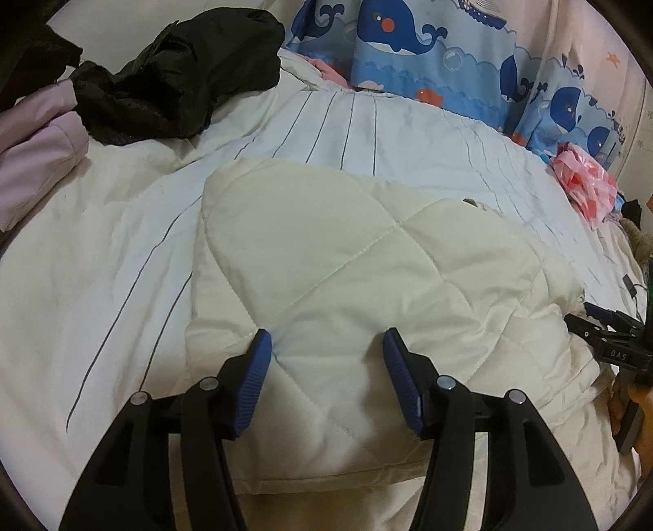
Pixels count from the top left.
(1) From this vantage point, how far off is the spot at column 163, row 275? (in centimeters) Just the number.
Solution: 17.4
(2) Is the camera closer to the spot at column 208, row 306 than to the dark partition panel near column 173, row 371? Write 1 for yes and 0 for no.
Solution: Not in frame
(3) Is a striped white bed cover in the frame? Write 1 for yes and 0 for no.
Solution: 1
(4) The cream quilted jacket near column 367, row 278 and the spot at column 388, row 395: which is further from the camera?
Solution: cream quilted jacket near column 367, row 278
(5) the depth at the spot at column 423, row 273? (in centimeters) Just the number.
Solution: 14.4
